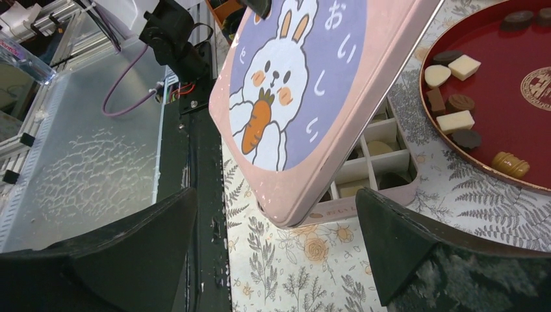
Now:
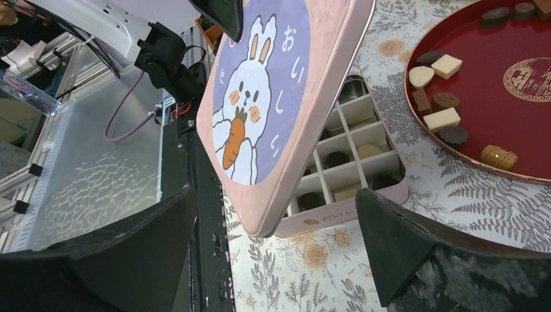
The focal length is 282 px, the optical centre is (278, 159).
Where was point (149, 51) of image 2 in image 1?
[155, 25]
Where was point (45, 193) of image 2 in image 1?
[37, 164]
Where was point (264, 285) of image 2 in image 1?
[262, 275]
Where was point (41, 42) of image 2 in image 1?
[37, 5]
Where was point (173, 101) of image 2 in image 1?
[176, 79]
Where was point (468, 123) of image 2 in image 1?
[481, 128]
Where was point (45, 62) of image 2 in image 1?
[40, 27]
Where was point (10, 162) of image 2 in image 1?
[0, 129]
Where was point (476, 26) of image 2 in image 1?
[497, 28]
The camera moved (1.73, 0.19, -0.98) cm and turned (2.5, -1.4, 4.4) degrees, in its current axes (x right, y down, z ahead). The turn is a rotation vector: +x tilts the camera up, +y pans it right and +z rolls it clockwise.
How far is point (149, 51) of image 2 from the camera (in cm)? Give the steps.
Same point in image 1: (155, 25)
Lens distortion: small
Without the rotation = (155, 25) rotated by (-2.5, 1.4, -4.4) degrees = (156, 50)
Disparity in x = 156 − 149 = 7 px, too small to triangulate
Depth ≈ 47.2 cm
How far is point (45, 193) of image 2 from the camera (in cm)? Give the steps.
Same point in image 1: (37, 164)
Lens distortion: small
Without the rotation = (37, 164) rotated by (-2.5, 1.4, -4.4) degrees = (49, 194)
Disparity in x = 49 − 45 = 4 px, too small to triangulate
Depth ≈ 64.4 cm
